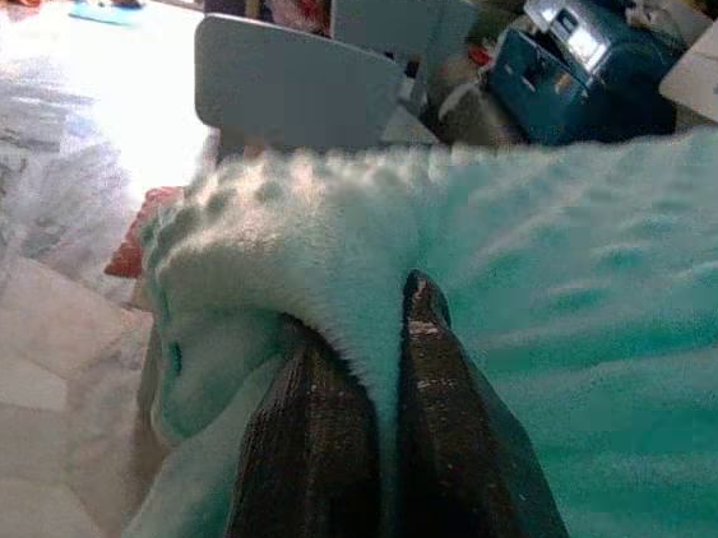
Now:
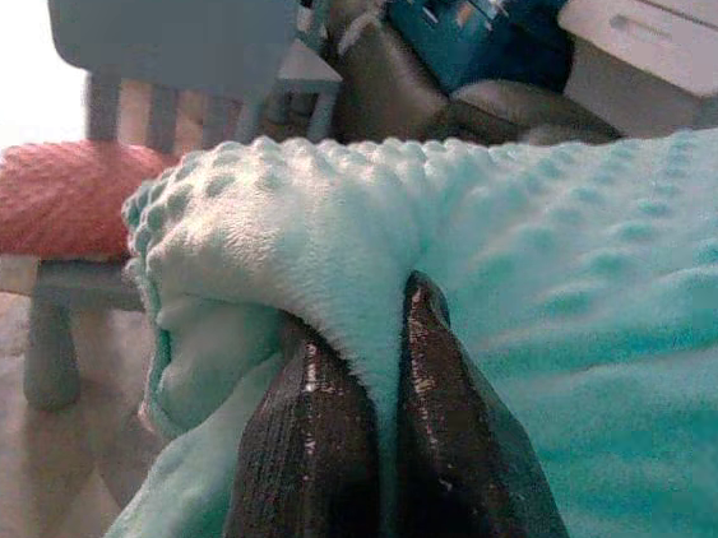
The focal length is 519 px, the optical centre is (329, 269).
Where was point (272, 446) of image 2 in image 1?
on the gripper
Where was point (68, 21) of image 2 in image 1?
[209, 88]
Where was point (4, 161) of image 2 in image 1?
[147, 200]
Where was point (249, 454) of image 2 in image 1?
on the gripper
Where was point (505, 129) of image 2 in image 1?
hidden
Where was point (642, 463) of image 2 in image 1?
moved
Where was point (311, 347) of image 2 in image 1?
on the gripper
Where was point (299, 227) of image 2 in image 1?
moved
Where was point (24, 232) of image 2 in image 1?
hidden
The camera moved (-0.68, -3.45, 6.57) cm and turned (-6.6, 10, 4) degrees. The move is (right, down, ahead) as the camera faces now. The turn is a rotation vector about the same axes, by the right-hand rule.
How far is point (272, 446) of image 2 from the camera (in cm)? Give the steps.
Match in image 1: it moves with the camera, so can't triangulate
Depth ≈ 6.2 cm
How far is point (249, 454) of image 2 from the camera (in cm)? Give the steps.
Match in image 1: it moves with the camera, so can't triangulate
Depth ≈ 6.4 cm
